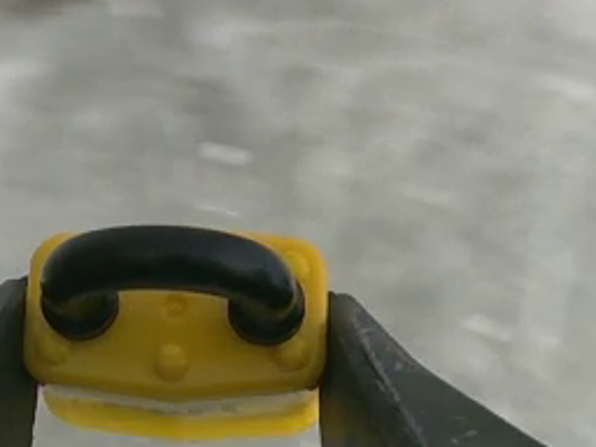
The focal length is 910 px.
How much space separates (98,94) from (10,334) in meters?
0.15

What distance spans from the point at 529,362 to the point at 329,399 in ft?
0.91

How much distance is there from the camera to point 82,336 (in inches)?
4.79

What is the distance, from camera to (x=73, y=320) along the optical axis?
0.12 metres

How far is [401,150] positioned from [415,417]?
0.23 metres

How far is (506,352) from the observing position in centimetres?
37.7

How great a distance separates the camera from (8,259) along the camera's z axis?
10.68 inches

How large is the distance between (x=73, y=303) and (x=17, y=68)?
0.16 m

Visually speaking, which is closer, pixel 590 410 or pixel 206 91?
pixel 206 91

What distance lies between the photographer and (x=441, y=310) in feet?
1.16

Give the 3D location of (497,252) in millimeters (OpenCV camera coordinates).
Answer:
(75, 11, 354)

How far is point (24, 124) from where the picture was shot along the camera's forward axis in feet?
0.85

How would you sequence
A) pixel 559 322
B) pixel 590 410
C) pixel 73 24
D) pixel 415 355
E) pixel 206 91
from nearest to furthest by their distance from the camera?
pixel 73 24 < pixel 206 91 < pixel 415 355 < pixel 559 322 < pixel 590 410

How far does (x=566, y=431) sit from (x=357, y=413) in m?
0.34

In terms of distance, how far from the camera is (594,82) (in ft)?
1.13

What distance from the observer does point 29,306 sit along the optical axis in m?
0.13

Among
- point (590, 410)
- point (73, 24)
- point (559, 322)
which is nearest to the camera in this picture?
point (73, 24)

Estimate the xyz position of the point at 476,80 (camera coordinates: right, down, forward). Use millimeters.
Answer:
(61, -50, 320)

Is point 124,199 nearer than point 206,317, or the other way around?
point 206,317

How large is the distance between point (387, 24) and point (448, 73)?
0.102 feet

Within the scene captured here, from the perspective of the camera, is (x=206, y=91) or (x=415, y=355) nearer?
(x=206, y=91)

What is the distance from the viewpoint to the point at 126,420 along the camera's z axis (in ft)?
0.44

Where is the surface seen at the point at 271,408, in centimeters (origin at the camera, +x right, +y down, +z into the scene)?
(-0.4, 2.7, 13.4)
